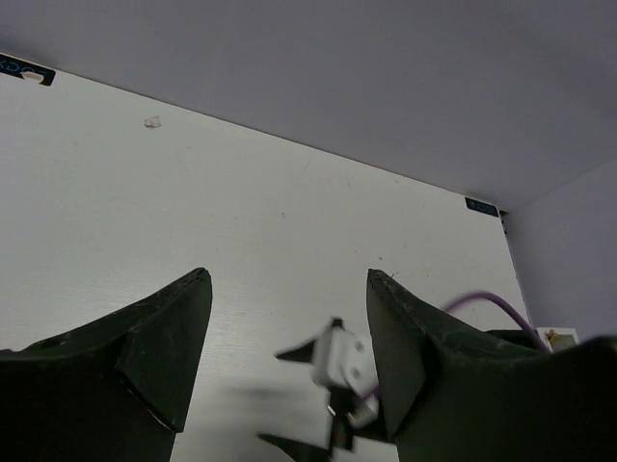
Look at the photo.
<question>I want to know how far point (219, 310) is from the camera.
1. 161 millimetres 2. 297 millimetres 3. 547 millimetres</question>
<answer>3.</answer>
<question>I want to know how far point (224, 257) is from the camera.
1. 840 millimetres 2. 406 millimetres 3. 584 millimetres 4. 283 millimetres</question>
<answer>3.</answer>
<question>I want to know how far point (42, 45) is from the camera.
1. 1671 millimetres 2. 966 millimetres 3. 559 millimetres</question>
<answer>3.</answer>
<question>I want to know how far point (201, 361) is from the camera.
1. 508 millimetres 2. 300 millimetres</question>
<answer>1.</answer>
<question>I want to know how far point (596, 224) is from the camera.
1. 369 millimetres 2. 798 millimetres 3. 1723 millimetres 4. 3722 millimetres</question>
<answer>2.</answer>
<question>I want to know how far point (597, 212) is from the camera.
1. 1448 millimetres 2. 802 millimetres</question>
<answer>2.</answer>
